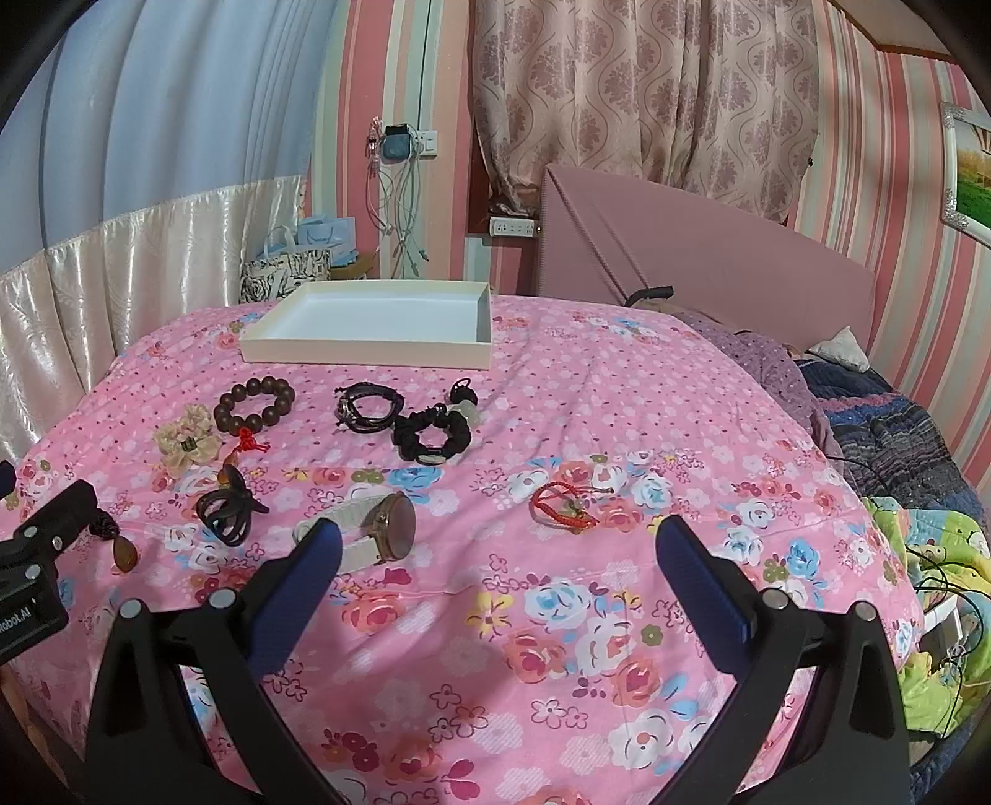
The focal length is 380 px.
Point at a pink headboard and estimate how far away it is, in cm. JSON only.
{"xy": [617, 236], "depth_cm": 110.9}
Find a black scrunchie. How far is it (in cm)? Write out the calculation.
Location: (407, 428)
Opposite edges: (397, 446), (468, 424)
Size in pixels = sqrt((468 - 397)^2 + (446 - 424)^2) = 74 px
Actual size ≈ 6.4 cm
Distance from the camera = focal length * actual size / size in pixels = 380 * 6.4 / 74 = 32.9 cm
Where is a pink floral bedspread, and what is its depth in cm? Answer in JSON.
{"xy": [524, 661], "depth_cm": 18.0}
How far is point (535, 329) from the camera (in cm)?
54.3
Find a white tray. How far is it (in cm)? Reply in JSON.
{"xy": [366, 322], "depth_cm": 53.9}
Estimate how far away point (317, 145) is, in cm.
94.1
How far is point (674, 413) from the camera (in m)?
0.39
